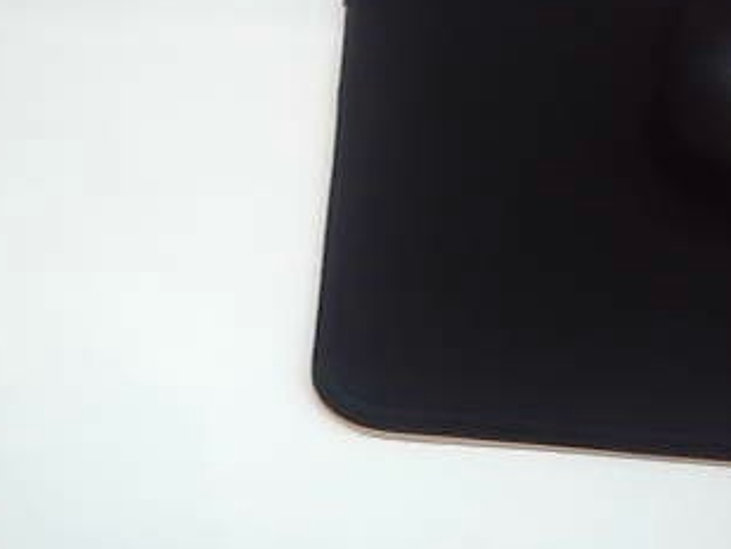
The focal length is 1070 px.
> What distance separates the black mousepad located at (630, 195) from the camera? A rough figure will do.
28 centimetres.
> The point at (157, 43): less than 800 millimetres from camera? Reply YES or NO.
YES.
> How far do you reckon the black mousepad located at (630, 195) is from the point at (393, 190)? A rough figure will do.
6 centimetres.
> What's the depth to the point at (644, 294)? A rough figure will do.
26 centimetres.
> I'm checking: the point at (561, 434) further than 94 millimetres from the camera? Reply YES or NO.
YES.
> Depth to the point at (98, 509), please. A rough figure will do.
21 centimetres.
